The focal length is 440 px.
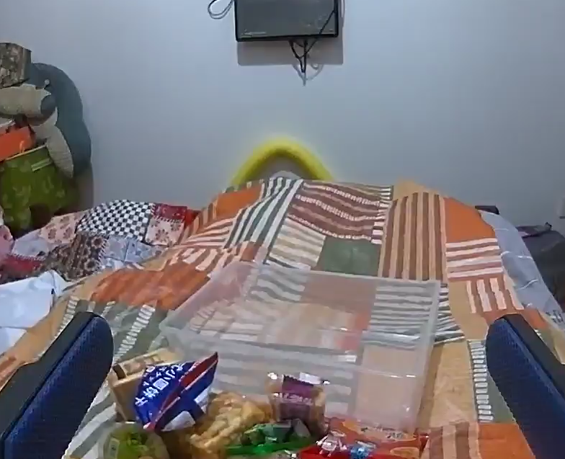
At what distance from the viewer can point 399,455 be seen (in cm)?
28.6

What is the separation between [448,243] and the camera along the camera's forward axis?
2.600ft

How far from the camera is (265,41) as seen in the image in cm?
162.1

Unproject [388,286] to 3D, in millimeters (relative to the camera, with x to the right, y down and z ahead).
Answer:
(117, 64, 481)

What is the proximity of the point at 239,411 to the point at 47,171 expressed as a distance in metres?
1.662

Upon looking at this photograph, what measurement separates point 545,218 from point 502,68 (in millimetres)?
691

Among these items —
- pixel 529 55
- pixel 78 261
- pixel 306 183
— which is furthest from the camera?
pixel 529 55

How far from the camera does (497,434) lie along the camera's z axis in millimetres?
337

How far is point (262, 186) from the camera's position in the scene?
1013 mm

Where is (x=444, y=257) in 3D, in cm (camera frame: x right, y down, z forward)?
(29.2, 5.4, 77.3)

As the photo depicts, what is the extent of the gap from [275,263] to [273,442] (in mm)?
453

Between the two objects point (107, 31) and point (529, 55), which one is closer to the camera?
point (529, 55)

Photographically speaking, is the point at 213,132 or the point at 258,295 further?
the point at 213,132

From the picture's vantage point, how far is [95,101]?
1.806 metres

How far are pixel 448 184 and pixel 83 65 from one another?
5.461 ft

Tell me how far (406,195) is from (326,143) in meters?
0.820

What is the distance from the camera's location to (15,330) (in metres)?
0.748

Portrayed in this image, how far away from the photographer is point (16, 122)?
1.618 meters

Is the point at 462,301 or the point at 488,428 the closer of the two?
the point at 488,428

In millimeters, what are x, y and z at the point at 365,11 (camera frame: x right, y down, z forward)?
(308, -818, 1516)

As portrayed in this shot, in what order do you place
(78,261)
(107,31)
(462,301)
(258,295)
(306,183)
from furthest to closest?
(107,31), (78,261), (306,183), (462,301), (258,295)

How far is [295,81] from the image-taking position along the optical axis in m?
1.663

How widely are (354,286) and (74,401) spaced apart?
42.7 centimetres
